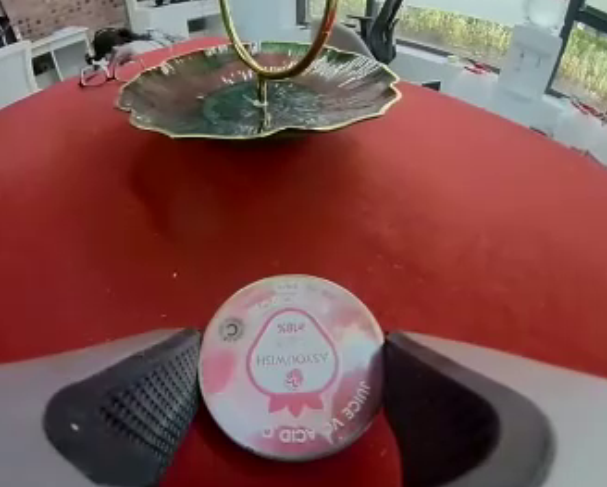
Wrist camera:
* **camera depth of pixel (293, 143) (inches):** 9.0
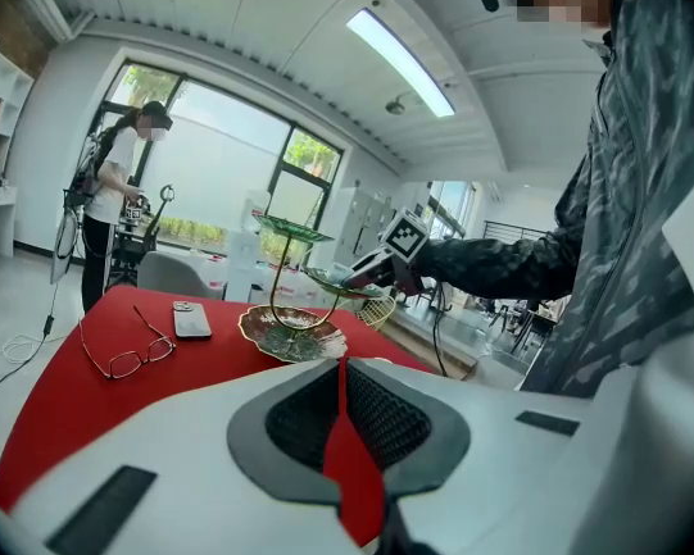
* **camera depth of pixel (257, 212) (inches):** 78.6
